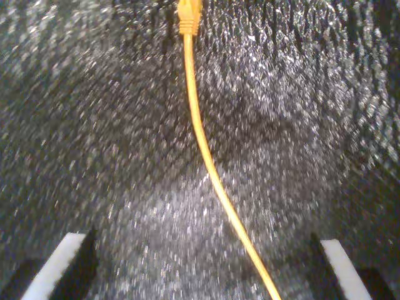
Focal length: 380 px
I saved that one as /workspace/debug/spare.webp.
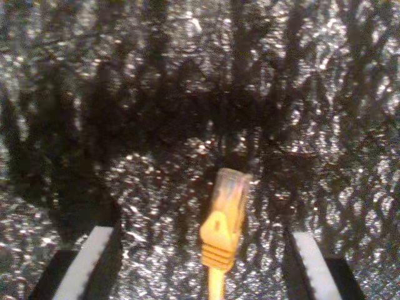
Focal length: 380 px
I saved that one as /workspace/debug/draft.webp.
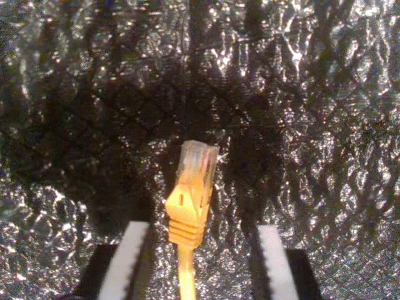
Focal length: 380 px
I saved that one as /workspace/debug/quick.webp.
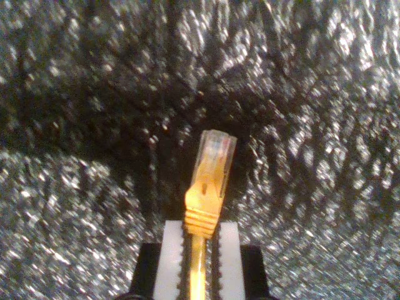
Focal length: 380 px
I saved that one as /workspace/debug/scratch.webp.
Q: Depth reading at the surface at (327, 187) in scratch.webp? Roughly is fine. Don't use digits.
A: Fifteen centimetres
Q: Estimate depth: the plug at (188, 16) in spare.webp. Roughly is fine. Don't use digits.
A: Twenty-six centimetres
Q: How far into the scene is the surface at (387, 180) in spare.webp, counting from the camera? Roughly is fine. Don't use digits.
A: Thirty-one centimetres
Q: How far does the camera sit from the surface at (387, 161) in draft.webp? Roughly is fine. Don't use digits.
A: Fifteen centimetres
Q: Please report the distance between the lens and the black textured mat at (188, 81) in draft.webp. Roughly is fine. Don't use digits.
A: Twelve centimetres
